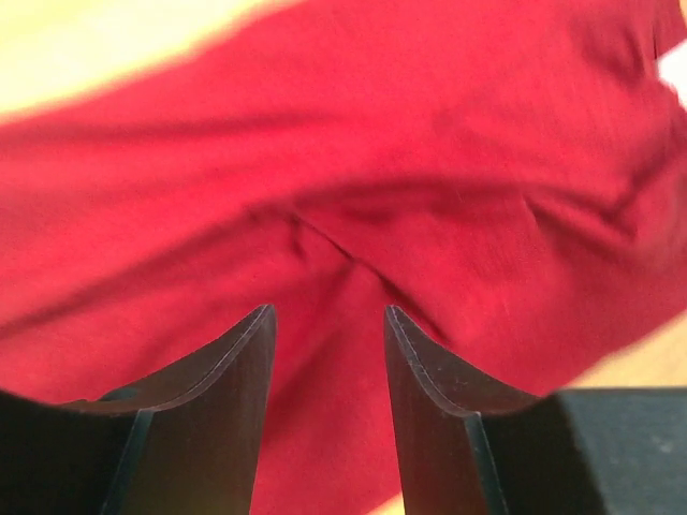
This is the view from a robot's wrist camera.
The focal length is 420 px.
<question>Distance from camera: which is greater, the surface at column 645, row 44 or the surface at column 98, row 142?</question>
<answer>the surface at column 645, row 44</answer>
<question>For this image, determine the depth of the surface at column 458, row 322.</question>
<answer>20.2 centimetres</answer>
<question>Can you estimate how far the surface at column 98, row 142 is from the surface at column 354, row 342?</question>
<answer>13.5 centimetres</answer>
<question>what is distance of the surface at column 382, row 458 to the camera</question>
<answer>19.3 centimetres</answer>
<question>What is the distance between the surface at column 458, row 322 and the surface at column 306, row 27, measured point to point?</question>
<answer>15.3 centimetres</answer>
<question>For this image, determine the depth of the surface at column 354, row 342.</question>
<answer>19.1 centimetres</answer>
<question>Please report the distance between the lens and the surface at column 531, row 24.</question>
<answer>20.7 centimetres</answer>
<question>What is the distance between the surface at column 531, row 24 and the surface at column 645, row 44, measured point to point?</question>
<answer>6.4 centimetres</answer>
